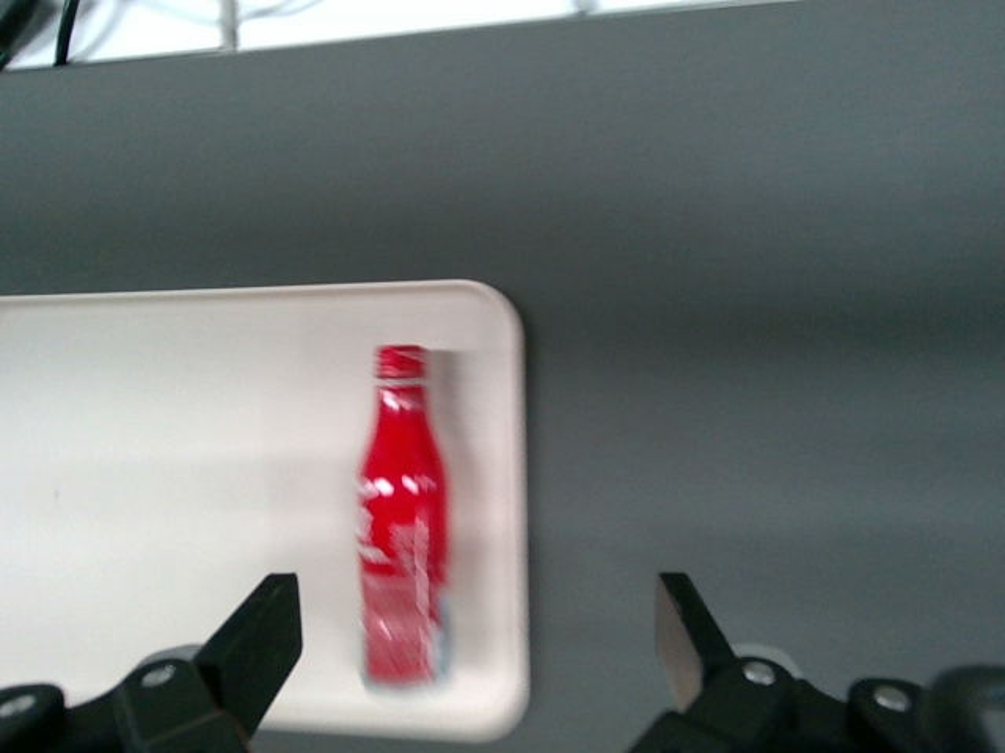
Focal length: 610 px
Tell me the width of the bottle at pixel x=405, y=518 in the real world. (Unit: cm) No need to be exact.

Something like 5 centimetres.

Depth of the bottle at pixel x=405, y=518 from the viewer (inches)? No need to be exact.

Around 13 inches.

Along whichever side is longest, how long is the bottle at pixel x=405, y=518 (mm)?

Around 190 millimetres, longest side.

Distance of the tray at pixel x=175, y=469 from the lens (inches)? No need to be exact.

The tray at pixel x=175, y=469 sits about 15 inches away.

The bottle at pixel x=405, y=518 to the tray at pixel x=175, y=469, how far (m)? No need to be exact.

Estimated: 0.17 metres.

